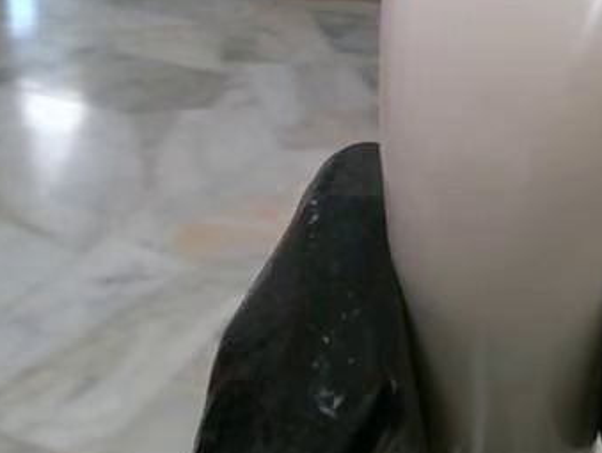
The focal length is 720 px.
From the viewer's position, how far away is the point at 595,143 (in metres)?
0.053

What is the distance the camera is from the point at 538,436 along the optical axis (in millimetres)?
67

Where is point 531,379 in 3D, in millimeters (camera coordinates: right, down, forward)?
(20, 13, 63)

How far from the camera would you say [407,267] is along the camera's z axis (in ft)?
0.202

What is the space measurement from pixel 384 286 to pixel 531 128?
0.67 inches

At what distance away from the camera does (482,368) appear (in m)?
0.063

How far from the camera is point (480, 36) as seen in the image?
0.053 meters

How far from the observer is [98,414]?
0.990 metres

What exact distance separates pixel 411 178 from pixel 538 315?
0.62 inches

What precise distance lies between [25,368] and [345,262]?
1.071m

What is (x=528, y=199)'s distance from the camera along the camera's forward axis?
5.4 cm

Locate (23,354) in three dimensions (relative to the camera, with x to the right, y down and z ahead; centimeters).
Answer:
(-37.6, 17.2, 106.6)

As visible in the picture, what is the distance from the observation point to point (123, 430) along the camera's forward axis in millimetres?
972

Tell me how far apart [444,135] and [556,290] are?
16 millimetres

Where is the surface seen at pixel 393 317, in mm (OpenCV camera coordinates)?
(7, 7, 56)

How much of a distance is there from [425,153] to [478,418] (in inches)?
1.02

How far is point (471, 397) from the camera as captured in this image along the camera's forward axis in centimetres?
6.5

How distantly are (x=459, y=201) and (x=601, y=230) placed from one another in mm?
12
